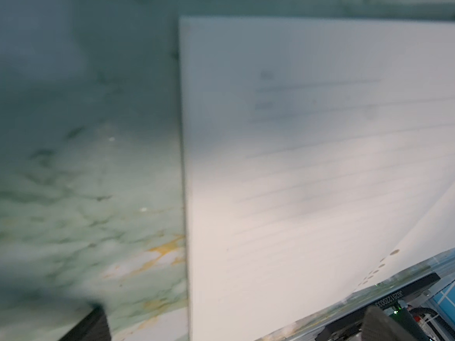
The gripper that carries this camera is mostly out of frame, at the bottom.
Along the gripper's pointing direction, the notebook lies ahead of the fingertips by 16 millimeters.
Measured sideways from the fingers, the position of the notebook is 43 millimeters to the right.
In the wrist view, the vertical jog that puts the tool tip in line with the notebook is 62 millimeters up.
